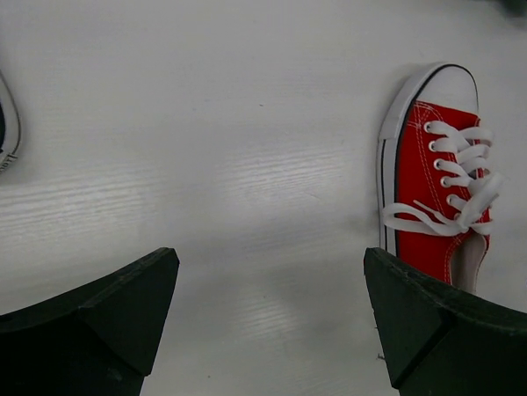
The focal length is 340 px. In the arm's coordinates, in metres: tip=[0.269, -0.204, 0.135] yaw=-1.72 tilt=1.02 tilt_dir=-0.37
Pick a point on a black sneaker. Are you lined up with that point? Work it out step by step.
Black sneaker: pixel (10, 131)
Where the gripper would land, going straight down: (222, 252)
Error right in the image ~ -0.135 m
Error up in the image ~ 0.075 m
Image right, in the arm's axes = (cos(yaw), sin(yaw)) = (cos(-1.72), sin(-1.72)) = (-0.149, -0.989)
Image up, in the arm's axes = (-sin(yaw), cos(yaw)) = (0.989, -0.149)
Move = error right * image right + error up * image up = -0.135 * (-0.149, -0.989) + 0.075 * (0.989, -0.149) = (0.094, 0.122) m
Target = tip + move = (0.269, -0.204) + (0.094, 0.122) = (0.363, -0.082) m
Distance to move = sqrt(0.094**2 + 0.122**2) = 0.154 m
Lined up (within 0.02 m)? 0.154 >= 0.02, so no
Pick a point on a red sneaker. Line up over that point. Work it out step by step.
Red sneaker: pixel (437, 187)
Where the gripper would land, going straight down: (222, 252)
Error right in the image ~ 0.170 m
Error up in the image ~ 0.052 m
Image right, in the arm's axes = (cos(yaw), sin(yaw)) = (cos(-1.72), sin(-1.72)) = (-0.149, -0.989)
Image up, in the arm's axes = (-sin(yaw), cos(yaw)) = (0.989, -0.149)
Move = error right * image right + error up * image up = 0.170 * (-0.149, -0.989) + 0.052 * (0.989, -0.149) = (0.026, -0.176) m
Target = tip + move = (0.269, -0.204) + (0.026, -0.176) = (0.295, -0.380) m
Distance to move = sqrt(0.026**2 + (-0.176)**2) = 0.178 m
Lined up already (within 0.02 m)? 0.178 >= 0.02, so no
